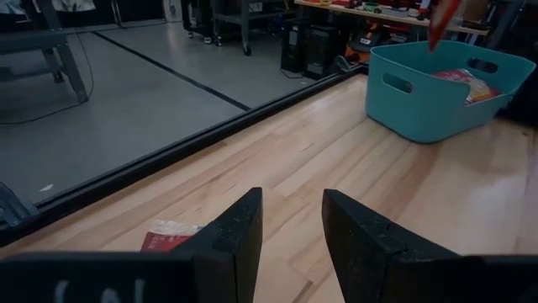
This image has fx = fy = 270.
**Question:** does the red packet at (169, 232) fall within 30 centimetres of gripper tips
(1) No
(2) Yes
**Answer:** 2

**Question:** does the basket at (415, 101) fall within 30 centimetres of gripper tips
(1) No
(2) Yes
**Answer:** 1

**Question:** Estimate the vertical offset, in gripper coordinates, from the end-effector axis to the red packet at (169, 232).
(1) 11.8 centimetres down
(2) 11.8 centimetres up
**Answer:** 1

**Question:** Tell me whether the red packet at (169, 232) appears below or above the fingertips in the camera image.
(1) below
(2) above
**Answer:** 1

